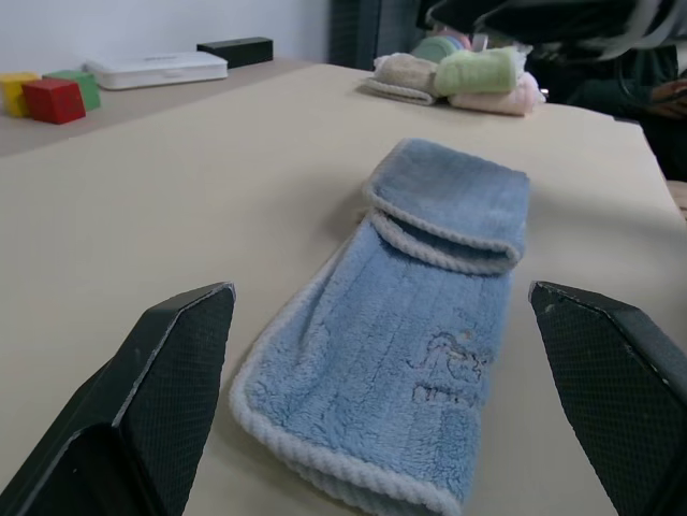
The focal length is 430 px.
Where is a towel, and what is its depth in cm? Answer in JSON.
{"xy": [361, 386], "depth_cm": 18.5}
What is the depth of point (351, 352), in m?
0.200
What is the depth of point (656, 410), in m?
0.061
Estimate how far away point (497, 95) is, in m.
0.632
